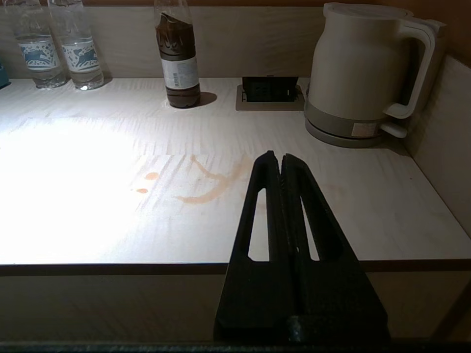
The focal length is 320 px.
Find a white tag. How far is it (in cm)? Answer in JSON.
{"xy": [180, 75], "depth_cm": 56.9}
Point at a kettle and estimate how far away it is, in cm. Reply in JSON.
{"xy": [353, 107], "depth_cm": 46.1}
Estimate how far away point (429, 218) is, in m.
0.387
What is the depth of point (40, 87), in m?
0.685
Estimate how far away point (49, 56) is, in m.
0.652
